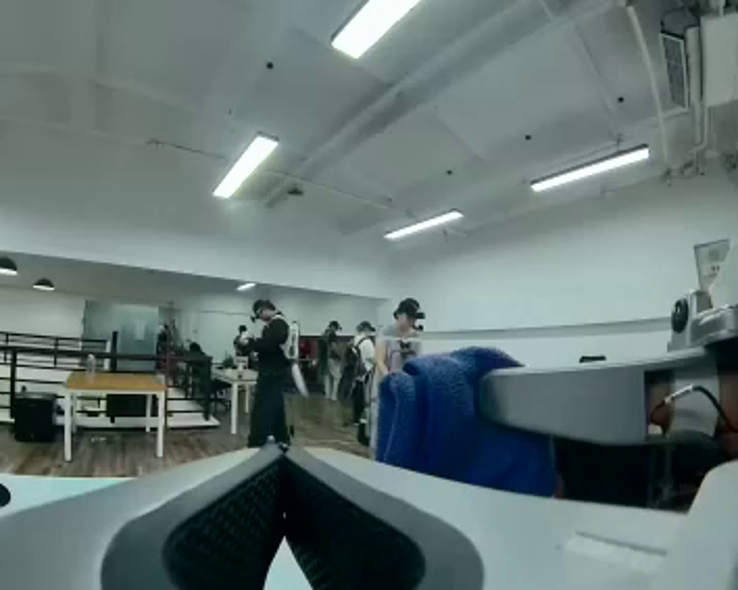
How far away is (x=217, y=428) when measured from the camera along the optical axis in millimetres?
3643

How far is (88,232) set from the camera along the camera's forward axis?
2.787 m

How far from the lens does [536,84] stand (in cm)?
254.7

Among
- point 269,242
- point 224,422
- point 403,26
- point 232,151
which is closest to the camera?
point 403,26

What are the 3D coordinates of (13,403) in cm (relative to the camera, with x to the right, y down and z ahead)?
(-369.0, 124.0, 188.5)

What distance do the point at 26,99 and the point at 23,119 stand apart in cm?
29.0

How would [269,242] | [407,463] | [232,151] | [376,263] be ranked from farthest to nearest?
[376,263] > [269,242] > [232,151] > [407,463]

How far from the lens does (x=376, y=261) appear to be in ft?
20.553

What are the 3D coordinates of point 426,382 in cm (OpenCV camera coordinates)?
(3.0, 4.5, 16.2)

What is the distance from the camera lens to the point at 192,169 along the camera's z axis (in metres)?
3.553

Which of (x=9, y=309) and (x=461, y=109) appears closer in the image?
(x=461, y=109)

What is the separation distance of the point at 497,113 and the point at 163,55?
10.437ft

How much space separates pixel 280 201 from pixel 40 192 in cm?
336.9

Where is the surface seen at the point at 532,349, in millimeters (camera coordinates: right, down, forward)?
(2432, 781, 4605)

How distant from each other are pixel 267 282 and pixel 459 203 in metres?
3.088

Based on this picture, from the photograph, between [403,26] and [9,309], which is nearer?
[403,26]

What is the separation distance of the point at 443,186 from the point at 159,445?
4.584m

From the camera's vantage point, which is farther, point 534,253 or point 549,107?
point 534,253

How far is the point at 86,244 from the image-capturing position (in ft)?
9.083

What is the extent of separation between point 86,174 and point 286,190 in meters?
2.730

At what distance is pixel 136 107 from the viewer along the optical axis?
93.13 inches

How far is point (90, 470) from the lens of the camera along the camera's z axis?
68.98 inches

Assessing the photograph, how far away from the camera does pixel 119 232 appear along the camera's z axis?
10.099 ft
